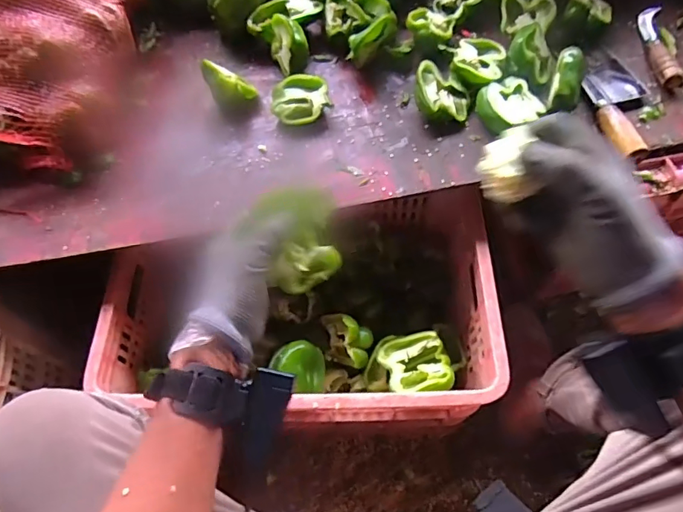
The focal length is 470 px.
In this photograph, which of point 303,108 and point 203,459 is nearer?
point 203,459

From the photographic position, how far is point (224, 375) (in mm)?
346

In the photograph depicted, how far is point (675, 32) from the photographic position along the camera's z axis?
732 millimetres

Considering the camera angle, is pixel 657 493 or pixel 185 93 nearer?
pixel 657 493

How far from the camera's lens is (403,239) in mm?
805

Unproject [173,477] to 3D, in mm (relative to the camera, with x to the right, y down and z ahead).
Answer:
(-110, 145, 305)

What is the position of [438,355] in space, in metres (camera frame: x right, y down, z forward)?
(0.131, 0.134, 0.632)

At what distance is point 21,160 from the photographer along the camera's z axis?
63.4cm

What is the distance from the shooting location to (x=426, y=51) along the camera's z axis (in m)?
0.706

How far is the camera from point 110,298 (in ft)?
2.012

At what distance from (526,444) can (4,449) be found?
0.718 m

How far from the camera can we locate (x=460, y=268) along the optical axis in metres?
0.731

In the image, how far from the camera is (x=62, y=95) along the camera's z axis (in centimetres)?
61.4

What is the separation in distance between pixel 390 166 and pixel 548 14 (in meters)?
0.352

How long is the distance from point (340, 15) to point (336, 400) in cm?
55.9

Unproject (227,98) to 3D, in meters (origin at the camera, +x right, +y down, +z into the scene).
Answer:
(-0.163, -0.225, 0.670)

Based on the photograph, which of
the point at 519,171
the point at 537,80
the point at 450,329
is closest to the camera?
the point at 519,171

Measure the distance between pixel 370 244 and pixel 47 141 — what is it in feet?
1.582

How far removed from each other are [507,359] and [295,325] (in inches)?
12.10

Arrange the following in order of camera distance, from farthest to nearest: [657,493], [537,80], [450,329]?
1. [450,329]
2. [537,80]
3. [657,493]

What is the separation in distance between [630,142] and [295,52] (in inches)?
18.45

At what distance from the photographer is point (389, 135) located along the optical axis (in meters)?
0.658

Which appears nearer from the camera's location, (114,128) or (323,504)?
(114,128)
